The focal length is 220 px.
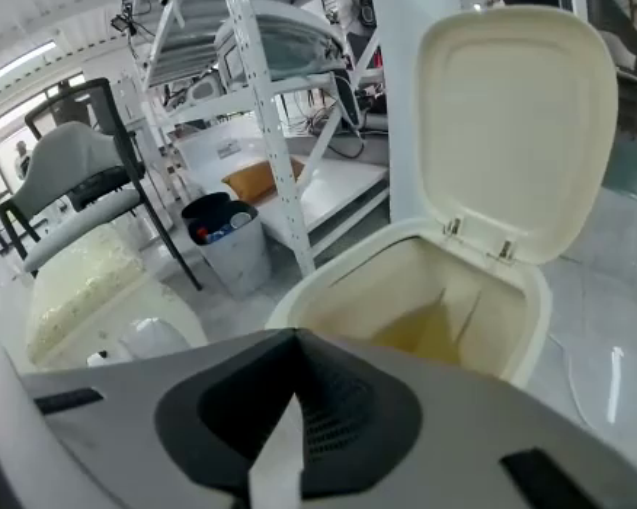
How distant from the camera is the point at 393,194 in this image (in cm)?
72.9

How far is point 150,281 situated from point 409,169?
72.6 centimetres

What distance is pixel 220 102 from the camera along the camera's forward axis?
0.456m

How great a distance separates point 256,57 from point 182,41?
88.2cm

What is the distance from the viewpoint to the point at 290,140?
1.155 metres

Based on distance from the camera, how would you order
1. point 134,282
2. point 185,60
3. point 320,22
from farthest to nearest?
point 185,60, point 320,22, point 134,282

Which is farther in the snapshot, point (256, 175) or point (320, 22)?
point (256, 175)

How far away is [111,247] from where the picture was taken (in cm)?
29.2

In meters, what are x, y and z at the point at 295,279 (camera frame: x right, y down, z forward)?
(-0.074, 0.085, 0.730)

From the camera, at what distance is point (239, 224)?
0.677m

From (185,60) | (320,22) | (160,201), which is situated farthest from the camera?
(160,201)

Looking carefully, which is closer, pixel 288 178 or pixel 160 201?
pixel 288 178

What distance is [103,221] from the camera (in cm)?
42.3

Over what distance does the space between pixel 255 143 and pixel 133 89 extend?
375.1cm

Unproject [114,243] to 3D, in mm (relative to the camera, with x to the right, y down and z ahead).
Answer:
(-363, -5, 302)

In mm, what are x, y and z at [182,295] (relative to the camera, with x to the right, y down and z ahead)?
(-503, 170, 744)

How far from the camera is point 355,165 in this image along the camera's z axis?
36.15 inches

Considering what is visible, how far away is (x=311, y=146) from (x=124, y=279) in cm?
106.4

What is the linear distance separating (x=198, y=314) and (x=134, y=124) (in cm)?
144.5

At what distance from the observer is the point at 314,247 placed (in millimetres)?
668

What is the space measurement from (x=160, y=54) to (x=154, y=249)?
1.035m

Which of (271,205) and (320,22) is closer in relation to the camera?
(320,22)

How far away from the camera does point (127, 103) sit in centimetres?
246.3
